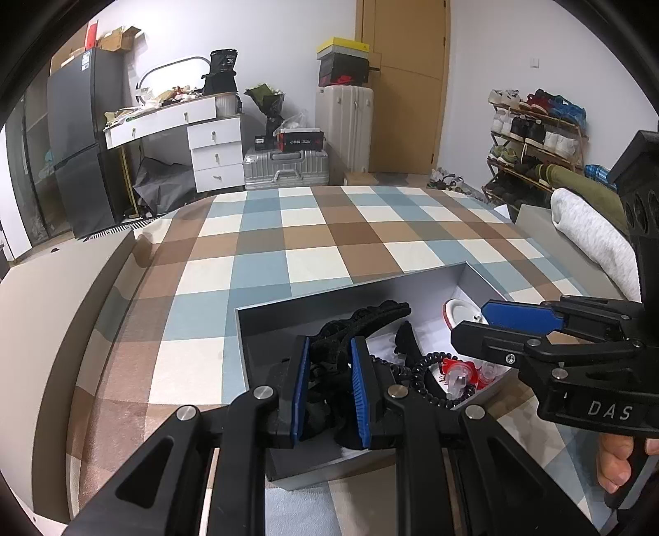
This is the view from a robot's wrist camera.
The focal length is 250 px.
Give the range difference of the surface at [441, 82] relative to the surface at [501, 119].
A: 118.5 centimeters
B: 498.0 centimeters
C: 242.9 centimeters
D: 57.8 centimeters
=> D
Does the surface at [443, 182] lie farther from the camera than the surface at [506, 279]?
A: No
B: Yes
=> B
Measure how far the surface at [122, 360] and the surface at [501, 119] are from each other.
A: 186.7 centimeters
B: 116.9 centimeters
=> A
